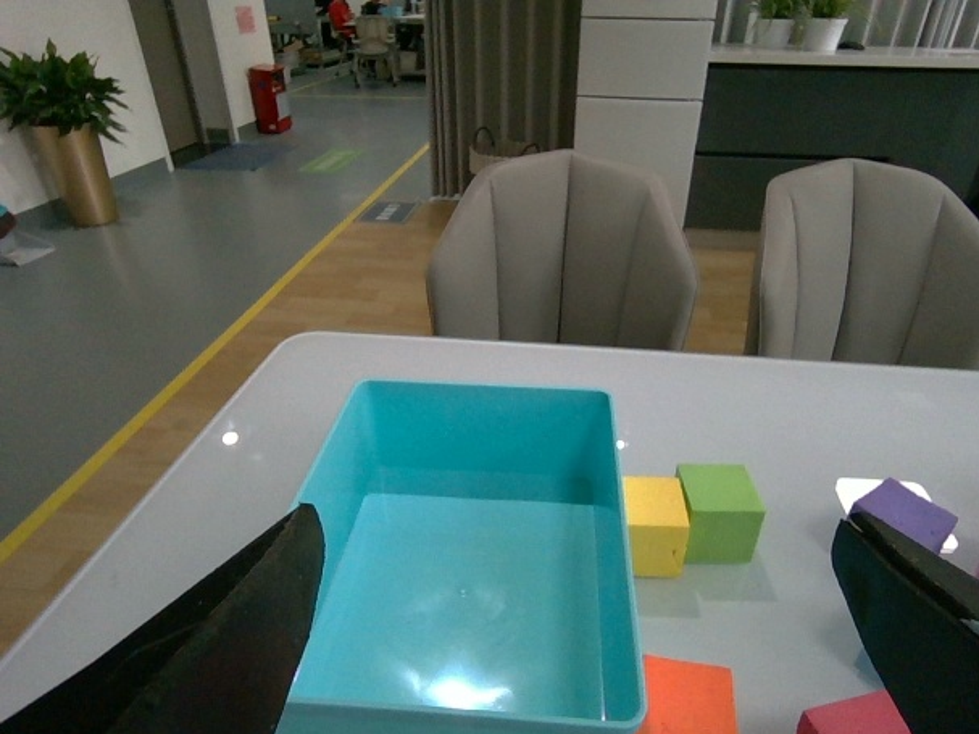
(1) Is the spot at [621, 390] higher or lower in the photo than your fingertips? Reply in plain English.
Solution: In the photo, the spot at [621, 390] appears higher than the fingertips.
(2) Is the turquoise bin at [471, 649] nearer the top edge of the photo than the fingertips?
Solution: No.
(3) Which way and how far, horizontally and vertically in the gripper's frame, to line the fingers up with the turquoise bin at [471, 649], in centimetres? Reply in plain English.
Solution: To line the gripper up with the turquoise bin at [471, 649] in its own frame, it should move 4.1 centimetres to the left and 33.4 centimetres down.
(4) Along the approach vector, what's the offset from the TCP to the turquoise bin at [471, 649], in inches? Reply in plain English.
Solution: To be level with the turquoise bin at [471, 649], the gripper must still advance 9.6 inches.
